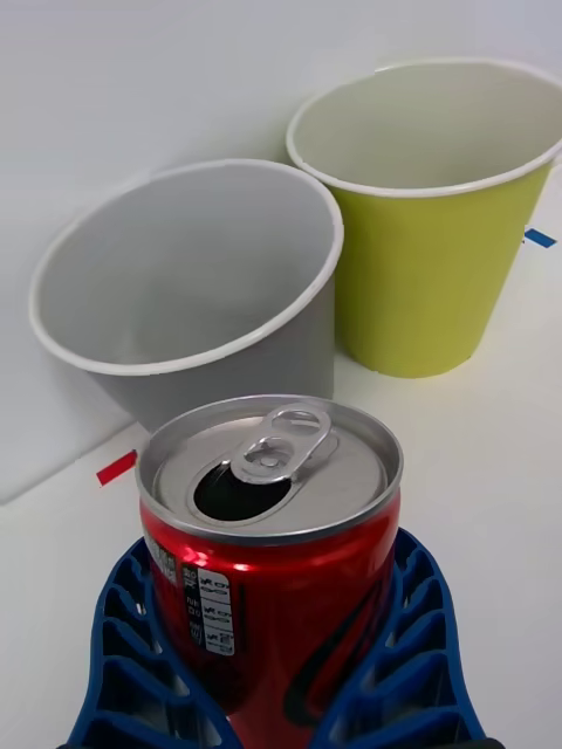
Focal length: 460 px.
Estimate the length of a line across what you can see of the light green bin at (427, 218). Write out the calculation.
Physical size ~ 28.8 cm
Edges: (423, 62), (423, 377)
Size in the image = 377 - 62 = 315 px
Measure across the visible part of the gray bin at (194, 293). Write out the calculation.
Physical size ~ 19.1 cm
Edges: (30, 325), (335, 267)
Size in the image = sqrt((335 - 30)**2 + (325 - 267)**2) = 310 px
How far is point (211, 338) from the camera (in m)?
0.441
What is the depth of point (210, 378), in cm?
24.9
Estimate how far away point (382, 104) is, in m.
0.420
